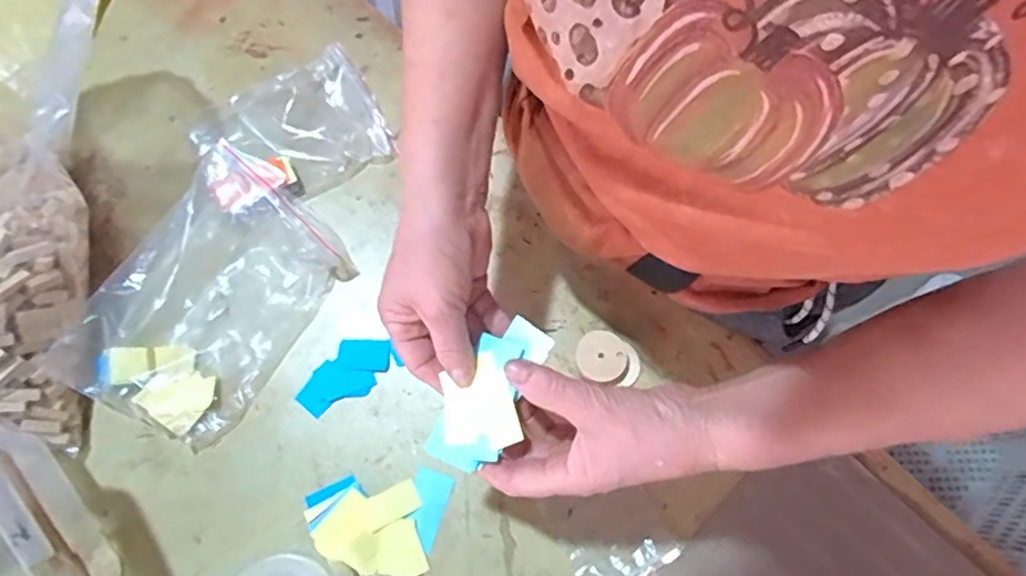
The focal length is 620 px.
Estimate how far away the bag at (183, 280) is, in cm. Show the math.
Edge pixels: (281, 172), (101, 403)
Actual size ≈ 24.7 cm
Apparent size = √((281 - 101)² + (403 - 172)²) = 293 px
Distance from the camera = focal length · actual size / apparent size = 620 · 24.7 / 293 = 52.3 cm
